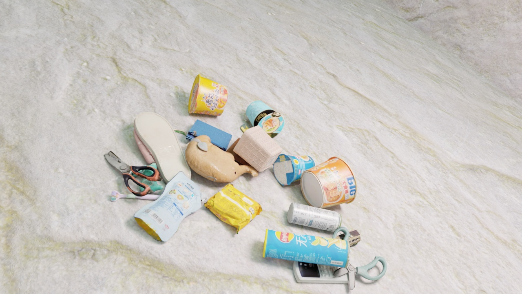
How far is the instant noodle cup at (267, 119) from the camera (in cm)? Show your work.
Opposite edges: (247, 106), (282, 129)
Real size parallel to the image plane ≈ 14.7 cm
Size in the image = √((282 - 247)² + (129 - 106)²) = 42 px
Focal length ≈ 370 px
Distance = focal length · real size / size in the image = 370 · 14.7 / 42 = 129.5 cm
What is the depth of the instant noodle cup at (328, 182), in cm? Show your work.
Opposite edges: (300, 183), (356, 183)
Real size parallel to the image plane ≈ 16.8 cm
Size in the image = 356 - 300 = 56 px
Distance = focal length · real size / size in the image = 370 · 16.8 / 56 = 111.0 cm
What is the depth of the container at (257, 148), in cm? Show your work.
Opposite edges: (242, 134), (274, 162)
Real size parallel to the image plane ≈ 13.0 cm
Size in the image = √((274 - 242)² + (162 - 134)²) = 43 px
Distance = focal length · real size / size in the image = 370 · 13.0 / 43 = 111.9 cm
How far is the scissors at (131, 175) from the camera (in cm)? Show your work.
Opposite edges: (110, 151), (144, 196)
Real size parallel to the image plane ≈ 15.3 cm
Size in the image = √((144 - 110)² + (196 - 151)²) = 56 px
Distance = focal length · real size / size in the image = 370 · 15.3 / 56 = 101.1 cm
